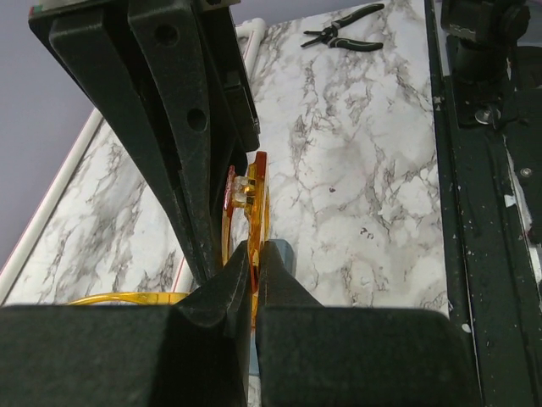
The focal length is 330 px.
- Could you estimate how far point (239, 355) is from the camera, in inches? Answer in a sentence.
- That's 3.3 in.
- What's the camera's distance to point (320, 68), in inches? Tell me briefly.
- 24.5 in or so.
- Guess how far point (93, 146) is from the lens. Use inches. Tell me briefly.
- Somewhere near 29.1 in.
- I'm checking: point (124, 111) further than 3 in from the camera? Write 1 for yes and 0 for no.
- 1
